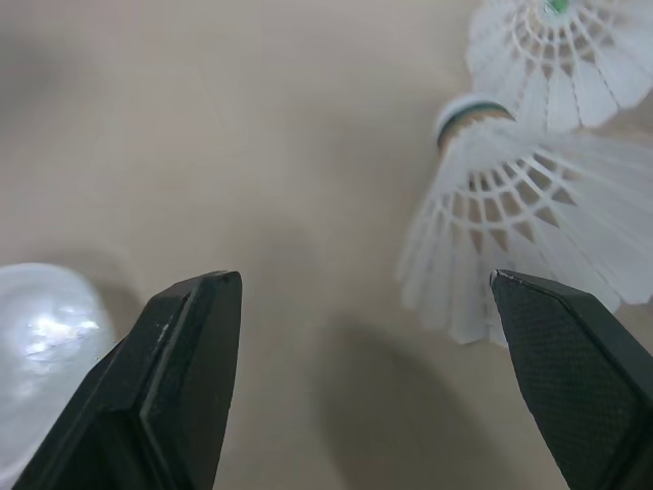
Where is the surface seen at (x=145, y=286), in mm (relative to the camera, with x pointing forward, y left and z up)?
(133, 61, -13)

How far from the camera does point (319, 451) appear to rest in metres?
0.099

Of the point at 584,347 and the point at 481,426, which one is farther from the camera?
the point at 481,426

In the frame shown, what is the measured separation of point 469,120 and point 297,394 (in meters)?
0.109

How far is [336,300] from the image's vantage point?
0.123 meters

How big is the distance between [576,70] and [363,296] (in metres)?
0.130

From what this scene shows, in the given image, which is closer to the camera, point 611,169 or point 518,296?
point 518,296

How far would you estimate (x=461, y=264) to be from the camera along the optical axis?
12.8 cm

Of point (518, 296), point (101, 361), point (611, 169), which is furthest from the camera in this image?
point (611, 169)

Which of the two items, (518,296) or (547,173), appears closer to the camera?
(518,296)

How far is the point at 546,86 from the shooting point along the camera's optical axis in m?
0.161

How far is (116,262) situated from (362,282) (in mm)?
86

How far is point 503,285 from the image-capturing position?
0.309 ft

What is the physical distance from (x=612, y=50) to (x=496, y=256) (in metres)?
0.104

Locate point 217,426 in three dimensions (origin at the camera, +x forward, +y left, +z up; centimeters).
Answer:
(7.5, 2.0, -3.3)

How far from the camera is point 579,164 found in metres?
0.128

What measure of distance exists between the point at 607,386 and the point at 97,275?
0.145m

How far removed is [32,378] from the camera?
0.400ft

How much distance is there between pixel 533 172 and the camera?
130mm

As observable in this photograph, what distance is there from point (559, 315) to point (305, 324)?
6.8cm

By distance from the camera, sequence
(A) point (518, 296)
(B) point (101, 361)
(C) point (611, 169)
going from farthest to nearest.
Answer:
(C) point (611, 169)
(A) point (518, 296)
(B) point (101, 361)

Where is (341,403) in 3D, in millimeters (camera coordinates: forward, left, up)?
(107, -4, -41)

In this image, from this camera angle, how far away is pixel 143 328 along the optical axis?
65 millimetres
